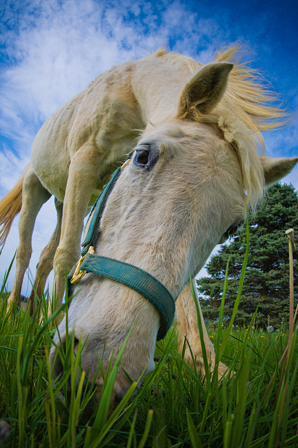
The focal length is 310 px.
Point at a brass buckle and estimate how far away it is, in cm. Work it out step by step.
Pixel: (78, 266)
Edges: (72, 284), (91, 245)
Apparent span = √((91 − 72)² + (284 − 245)²) = 43 px
Physical span ≈ 6.0 cm
Distance from the camera = focal length × physical span / apparent span = 310 × 6.0 / 43 = 43.3 cm
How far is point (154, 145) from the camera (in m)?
0.535
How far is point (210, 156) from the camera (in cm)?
54.2
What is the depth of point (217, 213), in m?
0.500
